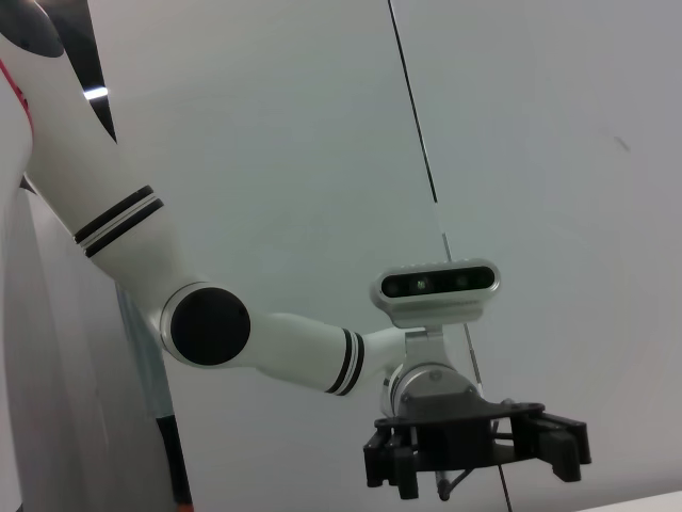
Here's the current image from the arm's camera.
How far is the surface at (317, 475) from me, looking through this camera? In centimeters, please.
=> 81.0 centimeters
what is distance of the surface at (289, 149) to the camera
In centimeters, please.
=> 82.3 centimeters
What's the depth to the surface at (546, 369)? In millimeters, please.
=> 795 millimeters
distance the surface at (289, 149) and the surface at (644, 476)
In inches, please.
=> 23.2 inches
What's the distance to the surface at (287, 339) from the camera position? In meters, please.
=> 0.535 meters
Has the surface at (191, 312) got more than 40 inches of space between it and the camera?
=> no
